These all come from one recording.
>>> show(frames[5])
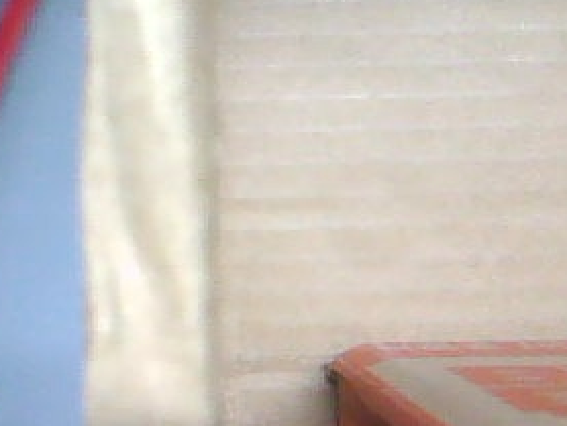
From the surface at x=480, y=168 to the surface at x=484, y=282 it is 1.1 in.
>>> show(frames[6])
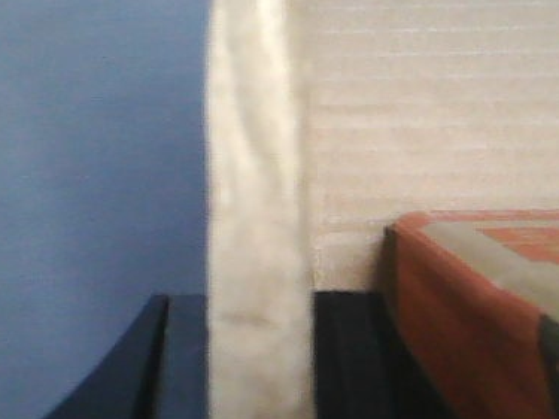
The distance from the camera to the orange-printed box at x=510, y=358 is 5.1 in.
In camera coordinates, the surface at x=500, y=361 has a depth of 5.3 in.
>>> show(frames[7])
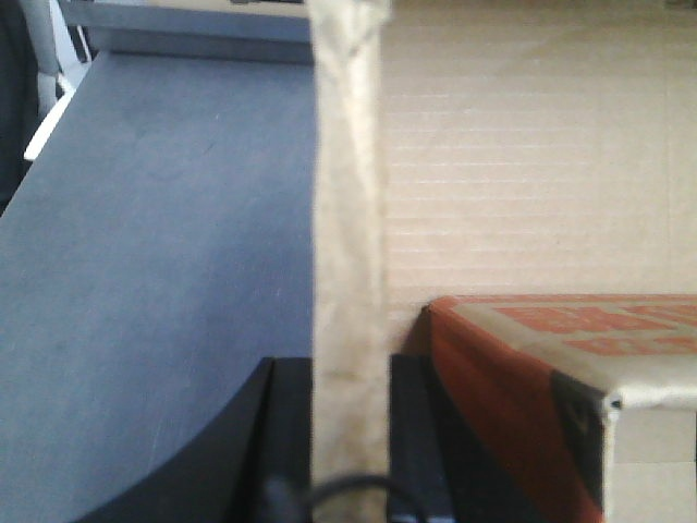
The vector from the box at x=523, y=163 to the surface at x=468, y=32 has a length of 2.6 in.
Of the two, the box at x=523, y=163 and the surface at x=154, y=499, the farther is the box at x=523, y=163.
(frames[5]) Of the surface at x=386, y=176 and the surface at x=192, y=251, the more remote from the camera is the surface at x=386, y=176.
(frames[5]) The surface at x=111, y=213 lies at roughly 3.3 in from the camera.
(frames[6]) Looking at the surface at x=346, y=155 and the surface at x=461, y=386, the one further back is the surface at x=346, y=155.
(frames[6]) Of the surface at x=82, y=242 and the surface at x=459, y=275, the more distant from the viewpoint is the surface at x=82, y=242.
